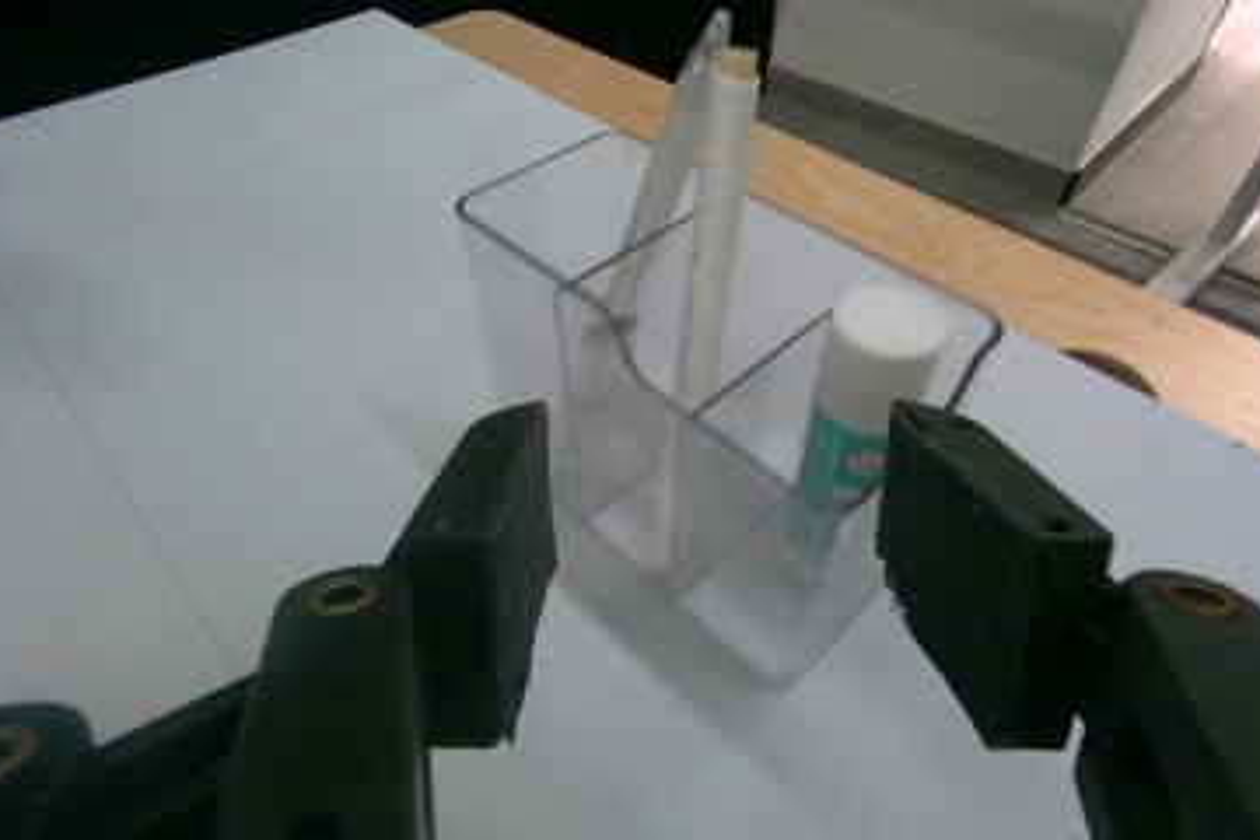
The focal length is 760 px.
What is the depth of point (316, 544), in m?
0.248
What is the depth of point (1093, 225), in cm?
148.5
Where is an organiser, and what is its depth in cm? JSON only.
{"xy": [673, 477], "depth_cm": 18.5}
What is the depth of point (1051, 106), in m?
1.440
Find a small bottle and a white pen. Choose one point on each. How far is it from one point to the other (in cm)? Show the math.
Small bottle: at (890, 327), depth ≈ 16.9 cm
White pen: at (729, 103), depth ≈ 17.7 cm
Gap in the image plane ≈ 6.4 cm
Depth gap = 17.7 - 16.9 = 0.8 cm
Distance = √(gap in the image plane² + depth gap²) = √(6.4² + 0.8²) = 6.4 cm
